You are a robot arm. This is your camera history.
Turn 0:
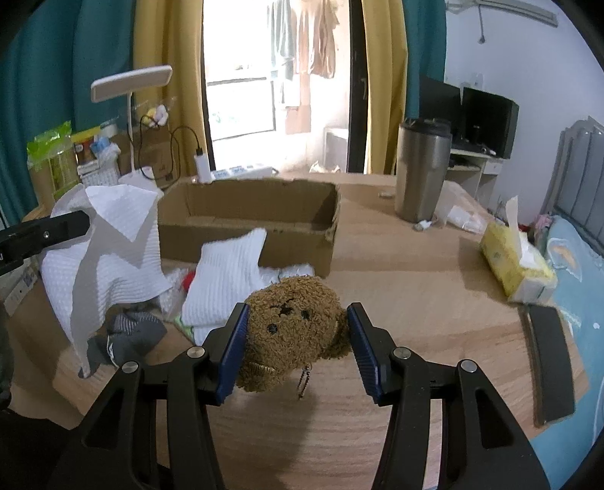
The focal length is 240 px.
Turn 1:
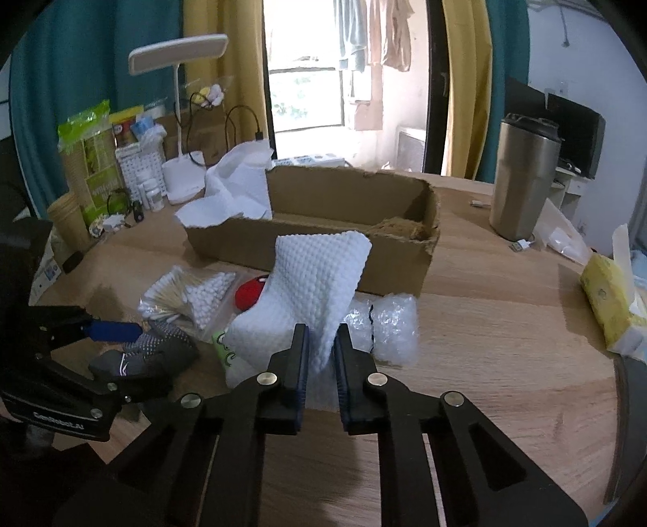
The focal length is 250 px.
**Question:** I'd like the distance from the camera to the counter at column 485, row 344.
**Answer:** 165 millimeters

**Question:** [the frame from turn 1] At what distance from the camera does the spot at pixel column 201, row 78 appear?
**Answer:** 446 millimeters

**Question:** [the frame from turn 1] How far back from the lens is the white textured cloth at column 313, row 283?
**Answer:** 133 millimeters

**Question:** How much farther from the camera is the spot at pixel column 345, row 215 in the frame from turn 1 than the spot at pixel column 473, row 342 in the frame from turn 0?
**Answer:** 129 millimeters

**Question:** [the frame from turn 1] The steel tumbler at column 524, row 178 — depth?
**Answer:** 215 millimeters

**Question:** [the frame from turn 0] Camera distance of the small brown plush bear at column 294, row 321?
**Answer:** 110 millimeters

